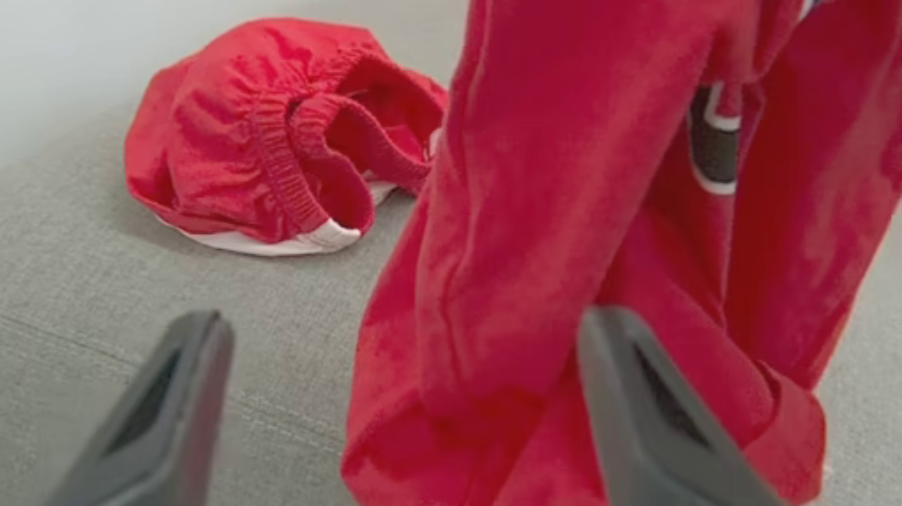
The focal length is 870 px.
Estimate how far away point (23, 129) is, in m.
0.66
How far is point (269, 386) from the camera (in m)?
0.37
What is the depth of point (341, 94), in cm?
41.9
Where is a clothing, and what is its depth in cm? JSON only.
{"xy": [285, 126], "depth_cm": 38.9}
